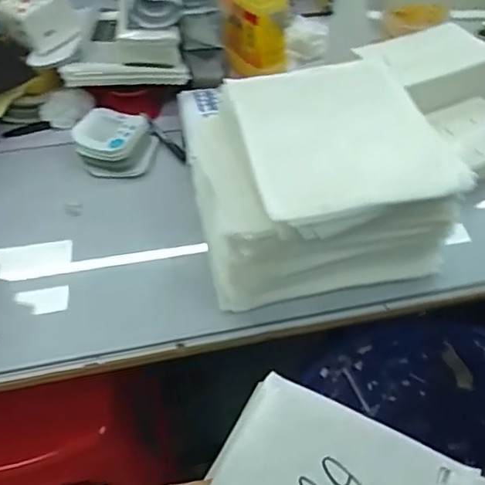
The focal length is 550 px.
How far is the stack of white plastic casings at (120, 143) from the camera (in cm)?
87.9
